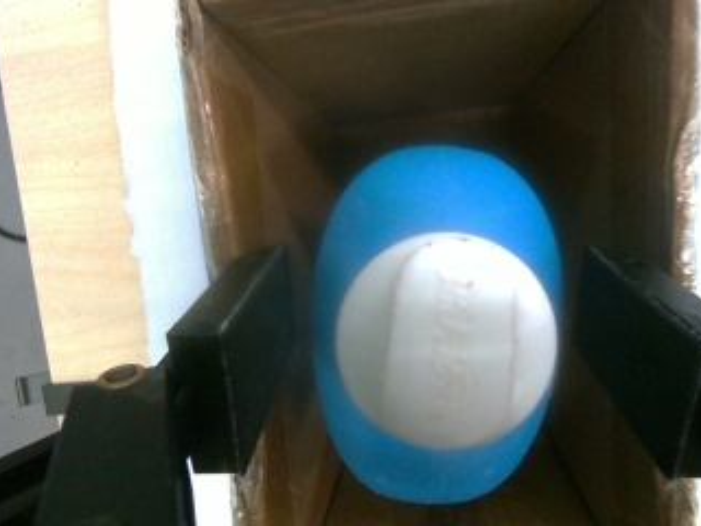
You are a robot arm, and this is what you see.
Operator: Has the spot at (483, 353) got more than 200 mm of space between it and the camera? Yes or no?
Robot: No.
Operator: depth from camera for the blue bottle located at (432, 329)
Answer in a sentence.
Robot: Looking through the camera, the blue bottle located at (432, 329) is about 69 mm away.
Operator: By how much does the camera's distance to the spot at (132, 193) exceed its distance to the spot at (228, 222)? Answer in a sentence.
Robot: With the spot at (228, 222) set to zero depth, the spot at (132, 193) sits at 187 mm.
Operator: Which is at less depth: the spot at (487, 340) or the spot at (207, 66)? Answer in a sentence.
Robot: Comparing how far the spot at (487, 340) and the spot at (207, 66) are from the camera, the nearer is the spot at (487, 340).
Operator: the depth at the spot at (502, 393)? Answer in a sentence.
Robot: From the lens, the spot at (502, 393) is about 68 mm away.
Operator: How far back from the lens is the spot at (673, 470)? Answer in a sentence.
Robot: The spot at (673, 470) sits 67 mm from the camera.
